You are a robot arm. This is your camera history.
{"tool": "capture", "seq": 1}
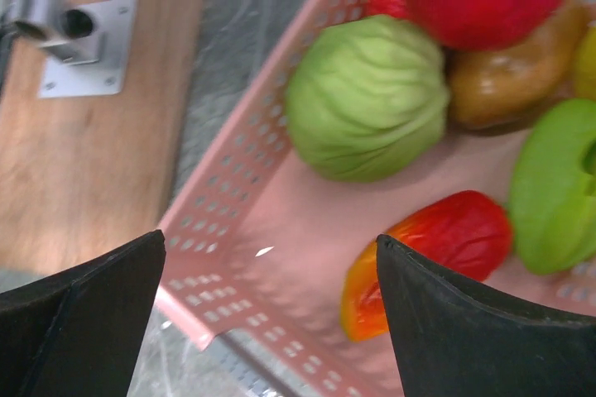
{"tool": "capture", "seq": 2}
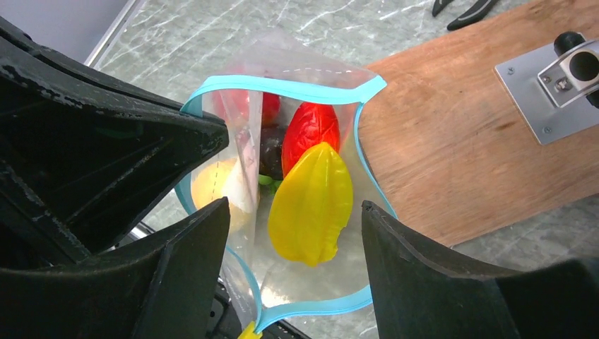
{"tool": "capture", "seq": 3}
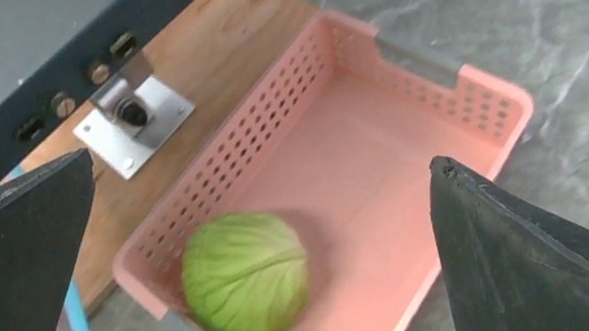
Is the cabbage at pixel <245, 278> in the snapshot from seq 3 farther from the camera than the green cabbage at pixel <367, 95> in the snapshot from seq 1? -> yes
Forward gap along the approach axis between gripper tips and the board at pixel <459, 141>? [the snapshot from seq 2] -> 15.3 cm
